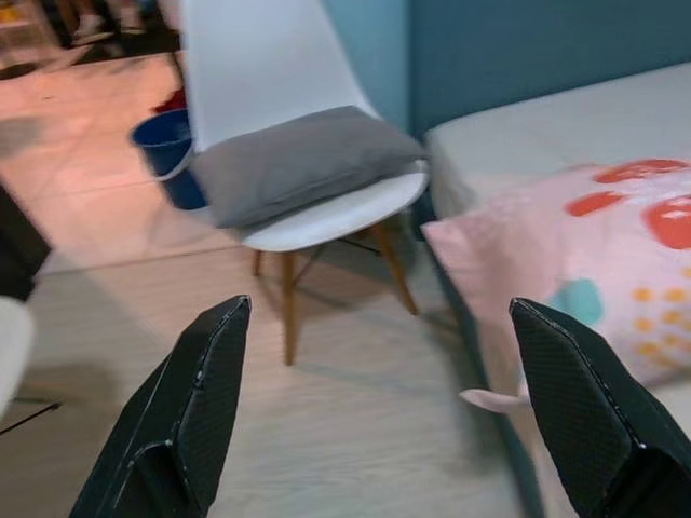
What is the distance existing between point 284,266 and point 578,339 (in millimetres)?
898

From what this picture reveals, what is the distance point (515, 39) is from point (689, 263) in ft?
2.48

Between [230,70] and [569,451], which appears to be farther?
[230,70]

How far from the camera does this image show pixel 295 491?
2.824ft

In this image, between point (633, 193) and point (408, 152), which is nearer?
point (633, 193)

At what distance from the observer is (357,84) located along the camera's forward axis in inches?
40.54

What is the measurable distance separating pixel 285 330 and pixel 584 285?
0.73m

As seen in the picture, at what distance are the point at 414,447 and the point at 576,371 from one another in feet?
2.99

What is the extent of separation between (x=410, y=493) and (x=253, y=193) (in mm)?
644

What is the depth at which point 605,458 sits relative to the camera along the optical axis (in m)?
0.07

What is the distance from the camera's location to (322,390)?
3.342 feet

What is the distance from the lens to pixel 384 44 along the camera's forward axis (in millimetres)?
1027

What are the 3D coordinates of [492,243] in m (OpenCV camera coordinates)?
(0.192, -0.012, 0.569)

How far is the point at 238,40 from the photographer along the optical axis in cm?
92.8

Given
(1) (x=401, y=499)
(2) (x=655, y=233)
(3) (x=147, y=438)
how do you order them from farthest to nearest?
(1) (x=401, y=499) > (2) (x=655, y=233) > (3) (x=147, y=438)

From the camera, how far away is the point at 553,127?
3.151 ft

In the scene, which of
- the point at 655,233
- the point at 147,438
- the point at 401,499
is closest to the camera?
the point at 147,438

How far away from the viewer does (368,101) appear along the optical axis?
109.7 centimetres

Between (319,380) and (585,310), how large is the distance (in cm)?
72.3

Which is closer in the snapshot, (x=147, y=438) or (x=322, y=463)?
(x=147, y=438)

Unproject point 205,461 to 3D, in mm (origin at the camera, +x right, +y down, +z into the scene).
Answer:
(-24, 37, 76)

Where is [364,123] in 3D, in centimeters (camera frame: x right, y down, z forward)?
(3.9, -25.7, 87.4)

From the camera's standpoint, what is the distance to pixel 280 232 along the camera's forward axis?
827mm
